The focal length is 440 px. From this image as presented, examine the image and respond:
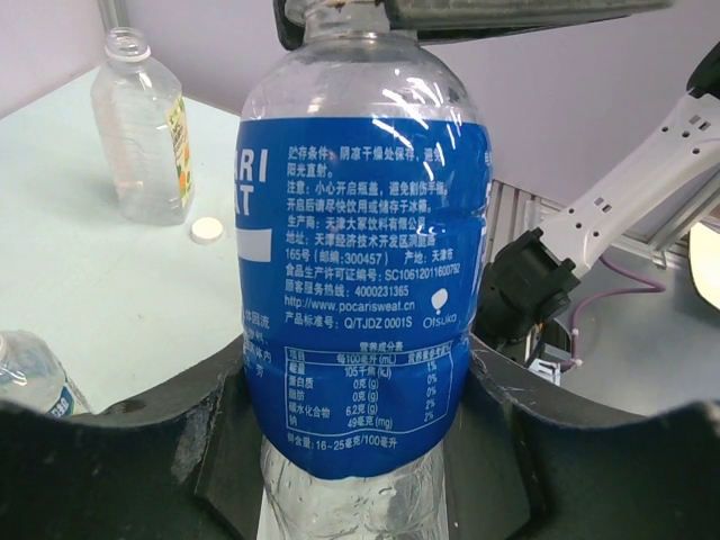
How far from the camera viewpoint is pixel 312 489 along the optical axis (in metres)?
0.101

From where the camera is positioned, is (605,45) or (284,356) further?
(605,45)

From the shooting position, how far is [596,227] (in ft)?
1.437

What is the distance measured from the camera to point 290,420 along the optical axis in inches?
3.59

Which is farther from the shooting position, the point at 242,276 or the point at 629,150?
the point at 629,150

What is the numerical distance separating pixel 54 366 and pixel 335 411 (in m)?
0.291

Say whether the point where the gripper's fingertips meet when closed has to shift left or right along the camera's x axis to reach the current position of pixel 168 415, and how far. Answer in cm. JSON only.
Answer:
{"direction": "left", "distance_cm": 3.0}

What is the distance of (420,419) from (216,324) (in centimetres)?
44.2

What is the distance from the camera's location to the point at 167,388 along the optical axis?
0.088m

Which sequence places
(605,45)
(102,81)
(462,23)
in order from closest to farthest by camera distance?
(462,23), (102,81), (605,45)

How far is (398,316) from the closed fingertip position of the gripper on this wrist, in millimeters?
65

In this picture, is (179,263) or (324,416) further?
(179,263)

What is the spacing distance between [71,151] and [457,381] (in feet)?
2.354

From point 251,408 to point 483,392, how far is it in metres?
0.055

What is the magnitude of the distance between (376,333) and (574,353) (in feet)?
1.824

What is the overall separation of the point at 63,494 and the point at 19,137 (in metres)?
0.770

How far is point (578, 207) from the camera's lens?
44.9 centimetres

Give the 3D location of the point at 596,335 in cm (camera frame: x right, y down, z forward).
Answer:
(32.1, 8.6, 60.3)

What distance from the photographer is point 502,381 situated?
9.1cm

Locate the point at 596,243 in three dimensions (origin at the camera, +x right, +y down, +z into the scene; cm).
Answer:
(23.5, -3.0, 44.1)

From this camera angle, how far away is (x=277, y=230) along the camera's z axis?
8.3 centimetres

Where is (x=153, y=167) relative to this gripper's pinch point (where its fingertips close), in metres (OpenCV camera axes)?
(-0.238, -0.139, 0.348)

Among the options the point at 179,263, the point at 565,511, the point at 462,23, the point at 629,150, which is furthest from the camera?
the point at 629,150

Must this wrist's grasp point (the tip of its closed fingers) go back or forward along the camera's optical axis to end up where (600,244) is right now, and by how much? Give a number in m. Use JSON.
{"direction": "forward", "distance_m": 0.292}

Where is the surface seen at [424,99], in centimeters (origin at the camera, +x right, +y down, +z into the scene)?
(1.2, -3.3, 8.4)

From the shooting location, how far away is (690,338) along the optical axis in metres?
0.639

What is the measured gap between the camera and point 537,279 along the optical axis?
46.2cm
